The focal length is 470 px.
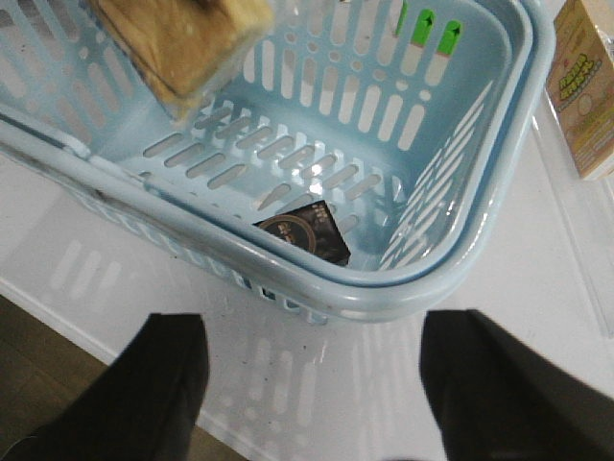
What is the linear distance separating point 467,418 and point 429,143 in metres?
0.32

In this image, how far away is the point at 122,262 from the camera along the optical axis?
1.251ft

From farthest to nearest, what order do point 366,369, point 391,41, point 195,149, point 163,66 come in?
point 195,149 > point 366,369 > point 391,41 > point 163,66

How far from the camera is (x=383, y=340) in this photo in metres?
0.37

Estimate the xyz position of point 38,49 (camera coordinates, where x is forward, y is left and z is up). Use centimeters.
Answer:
(31.8, 17.7, 11.3)

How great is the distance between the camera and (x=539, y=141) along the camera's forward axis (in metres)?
0.46

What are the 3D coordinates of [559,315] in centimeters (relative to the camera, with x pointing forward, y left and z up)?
(38.3, -20.6, -7.7)

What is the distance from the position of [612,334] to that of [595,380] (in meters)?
0.04

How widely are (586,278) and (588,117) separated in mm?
141

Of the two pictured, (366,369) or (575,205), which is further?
(575,205)

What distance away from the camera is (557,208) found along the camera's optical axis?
16.81 inches

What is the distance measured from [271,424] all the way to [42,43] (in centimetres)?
30.4

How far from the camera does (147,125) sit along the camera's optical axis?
432 millimetres

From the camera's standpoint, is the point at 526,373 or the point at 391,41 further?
the point at 391,41

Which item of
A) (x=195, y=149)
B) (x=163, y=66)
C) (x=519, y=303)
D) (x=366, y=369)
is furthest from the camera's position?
(x=195, y=149)

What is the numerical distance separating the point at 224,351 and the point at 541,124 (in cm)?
36.6

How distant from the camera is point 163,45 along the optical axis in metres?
0.24

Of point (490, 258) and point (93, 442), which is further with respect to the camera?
point (490, 258)

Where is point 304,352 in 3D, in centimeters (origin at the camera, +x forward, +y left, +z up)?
(35.9, -0.1, -10.1)

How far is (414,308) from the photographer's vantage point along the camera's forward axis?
193mm

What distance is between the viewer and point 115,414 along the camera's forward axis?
0.08 meters

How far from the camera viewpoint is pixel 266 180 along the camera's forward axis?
1.360 feet

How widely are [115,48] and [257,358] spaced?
26.9 cm
